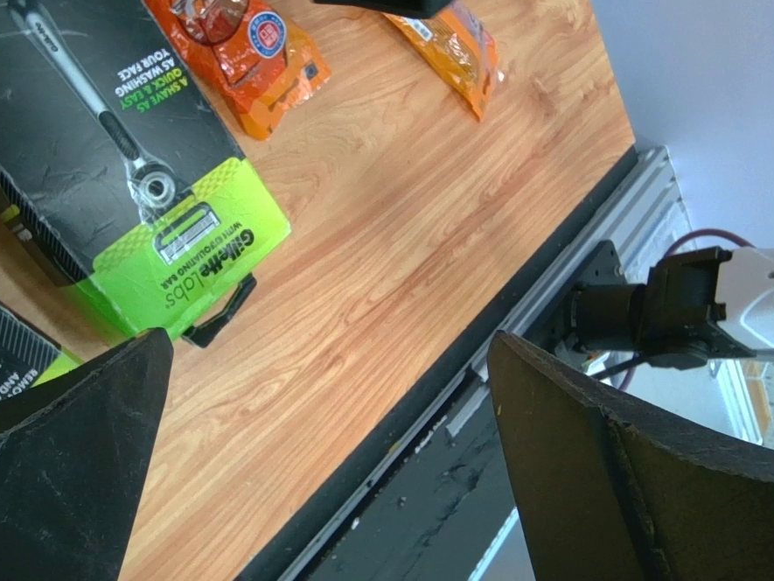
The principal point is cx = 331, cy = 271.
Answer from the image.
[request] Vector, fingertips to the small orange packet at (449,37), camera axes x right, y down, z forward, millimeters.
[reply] 91, -198, 284
